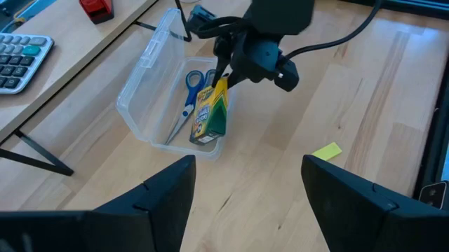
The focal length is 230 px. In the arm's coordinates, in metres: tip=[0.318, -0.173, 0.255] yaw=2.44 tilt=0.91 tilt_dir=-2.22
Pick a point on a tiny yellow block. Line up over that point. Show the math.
Tiny yellow block: at (331, 150)
Going straight down, the gripper lands at: (245, 237)
Offset right in the picture ≈ 0.151 m
Offset up in the picture ≈ 0.130 m
Picture right, in the arm's axes = (cos(yaw), sin(yaw)) = (cos(2.44), sin(2.44)) = (-0.764, 0.645)
Picture up, in the arm's axes = (-sin(yaw), cos(yaw)) = (-0.645, -0.764)
Move = offset right × picture right + offset up × picture up = 0.151 × (-0.764, 0.645) + 0.130 × (-0.645, -0.764) = (-0.199, -0.002) m
New position = tip + move = (0.318, -0.173) + (-0.199, -0.002) = (0.119, -0.175) m
Distance to move = √((-0.199)² + (-0.002)²) = 0.199 m
Lined up to begin with (within 0.02 m)? 0.199 ≥ 0.02, so no
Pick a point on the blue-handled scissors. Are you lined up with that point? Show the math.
Blue-handled scissors: at (198, 81)
Going straight down, the gripper lands at: (245, 237)
Offset right in the picture ≈ -0.087 m
Offset up in the picture ≈ 0.306 m
Picture right, in the arm's axes = (cos(yaw), sin(yaw)) = (cos(2.44), sin(2.44)) = (-0.764, 0.645)
Picture up, in the arm's axes = (-sin(yaw), cos(yaw)) = (-0.645, -0.764)
Move = offset right × picture right + offset up × picture up = -0.087 × (-0.764, 0.645) + 0.306 × (-0.645, -0.764) = (-0.131, -0.290) m
New position = tip + move = (0.318, -0.173) + (-0.131, -0.290) = (0.187, -0.463) m
Distance to move = √((-0.131)² + (-0.290)²) = 0.318 m
Lined up (within 0.02 m)? 0.318 ≥ 0.02, so no
